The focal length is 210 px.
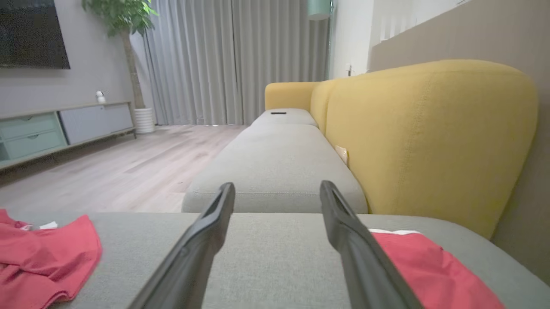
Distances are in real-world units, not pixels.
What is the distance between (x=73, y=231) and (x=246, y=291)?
35.6 cm

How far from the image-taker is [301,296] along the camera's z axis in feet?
0.831

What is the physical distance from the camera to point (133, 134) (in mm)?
2858

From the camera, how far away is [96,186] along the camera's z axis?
1.450 metres

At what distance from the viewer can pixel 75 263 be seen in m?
0.291

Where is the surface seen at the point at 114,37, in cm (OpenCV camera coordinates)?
(-216.3, -180.9, 275.9)

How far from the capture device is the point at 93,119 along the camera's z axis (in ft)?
7.132

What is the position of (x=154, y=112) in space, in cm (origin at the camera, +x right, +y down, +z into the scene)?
(-213.9, -105.8, 372.2)

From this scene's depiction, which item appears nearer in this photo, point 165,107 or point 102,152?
point 102,152

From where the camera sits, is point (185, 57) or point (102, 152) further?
point (185, 57)

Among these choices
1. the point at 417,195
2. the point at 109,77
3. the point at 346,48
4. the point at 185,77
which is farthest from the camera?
the point at 185,77

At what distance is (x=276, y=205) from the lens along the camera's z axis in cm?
60.7

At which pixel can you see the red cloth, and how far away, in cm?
[429,266], 26.0 cm

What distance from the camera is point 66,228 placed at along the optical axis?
1.271 ft

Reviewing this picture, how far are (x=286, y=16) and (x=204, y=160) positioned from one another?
2.647 m

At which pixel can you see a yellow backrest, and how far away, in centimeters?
(429, 141), 46.2 centimeters

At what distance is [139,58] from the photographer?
3.236m

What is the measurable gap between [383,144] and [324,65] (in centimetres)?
322.7

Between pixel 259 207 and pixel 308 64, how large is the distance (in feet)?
10.909
